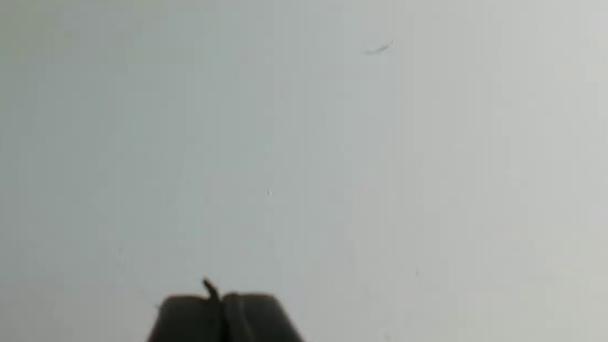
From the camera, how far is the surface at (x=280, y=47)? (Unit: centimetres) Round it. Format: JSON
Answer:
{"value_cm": 77}
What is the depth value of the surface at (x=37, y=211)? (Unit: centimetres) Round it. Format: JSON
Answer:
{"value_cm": 78}
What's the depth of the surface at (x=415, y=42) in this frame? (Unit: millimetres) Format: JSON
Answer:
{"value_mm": 780}
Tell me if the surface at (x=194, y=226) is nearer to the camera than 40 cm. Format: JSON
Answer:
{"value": false}
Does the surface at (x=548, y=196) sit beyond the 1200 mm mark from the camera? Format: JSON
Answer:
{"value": false}
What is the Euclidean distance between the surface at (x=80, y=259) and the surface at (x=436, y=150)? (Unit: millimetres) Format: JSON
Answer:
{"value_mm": 294}
